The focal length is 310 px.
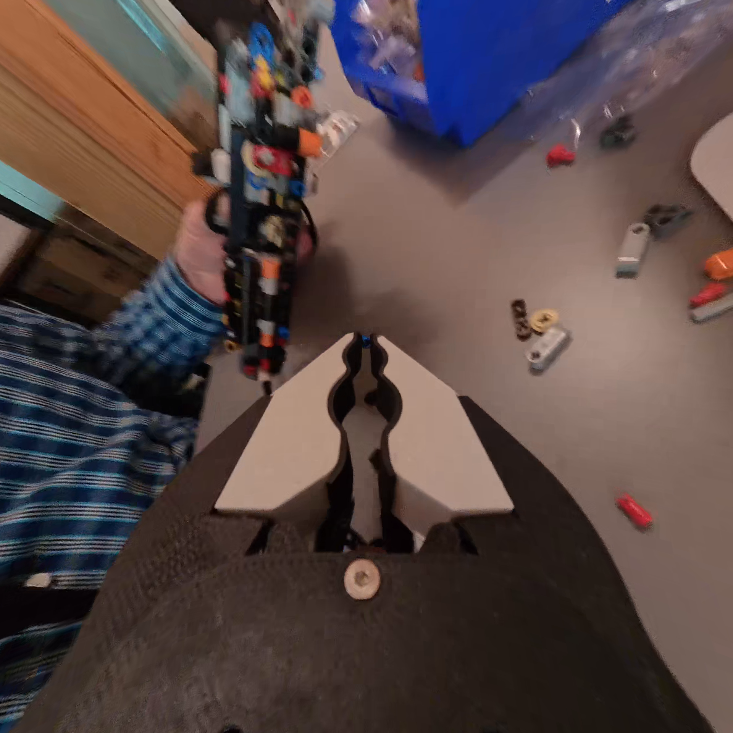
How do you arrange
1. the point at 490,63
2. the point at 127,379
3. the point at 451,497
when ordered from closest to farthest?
the point at 451,497
the point at 490,63
the point at 127,379

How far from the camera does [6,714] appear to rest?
5.82 inches

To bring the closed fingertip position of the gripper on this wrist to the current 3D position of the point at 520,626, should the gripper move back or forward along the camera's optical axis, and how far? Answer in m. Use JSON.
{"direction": "back", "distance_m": 0.108}

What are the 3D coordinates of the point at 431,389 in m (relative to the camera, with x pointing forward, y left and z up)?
(0.098, -0.021, -0.007)

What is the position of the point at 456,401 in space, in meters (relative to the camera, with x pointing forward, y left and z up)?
(0.093, -0.027, -0.011)

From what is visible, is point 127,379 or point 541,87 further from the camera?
point 127,379

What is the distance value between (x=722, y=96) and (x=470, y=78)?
0.136 meters

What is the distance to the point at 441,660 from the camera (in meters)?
0.041

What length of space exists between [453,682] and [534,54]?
331 mm

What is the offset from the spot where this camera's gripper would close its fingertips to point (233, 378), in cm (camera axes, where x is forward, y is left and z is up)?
(15.4, 13.3, -2.7)

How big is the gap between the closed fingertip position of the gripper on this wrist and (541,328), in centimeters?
8.9

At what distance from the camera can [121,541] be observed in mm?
215

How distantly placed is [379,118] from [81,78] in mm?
482

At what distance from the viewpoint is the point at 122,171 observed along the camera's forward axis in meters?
0.509

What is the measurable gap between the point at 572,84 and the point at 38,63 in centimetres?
66.4

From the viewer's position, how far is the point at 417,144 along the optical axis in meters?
0.295

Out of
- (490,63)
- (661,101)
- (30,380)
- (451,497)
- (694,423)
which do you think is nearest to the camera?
(451,497)

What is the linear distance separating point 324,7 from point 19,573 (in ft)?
1.050

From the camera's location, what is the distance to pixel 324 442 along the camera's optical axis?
7.9cm

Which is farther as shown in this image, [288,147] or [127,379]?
[127,379]

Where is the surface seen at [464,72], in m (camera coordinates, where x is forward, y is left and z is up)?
(0.206, -0.066, 0.197)

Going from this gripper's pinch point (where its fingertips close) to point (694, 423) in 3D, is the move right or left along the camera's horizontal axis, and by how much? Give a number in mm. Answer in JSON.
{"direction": "right", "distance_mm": 122}

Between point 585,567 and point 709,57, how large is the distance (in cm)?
27.7

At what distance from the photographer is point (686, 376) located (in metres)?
0.122

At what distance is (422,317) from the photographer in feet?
0.680

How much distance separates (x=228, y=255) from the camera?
0.550 feet

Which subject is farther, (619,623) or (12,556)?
(12,556)
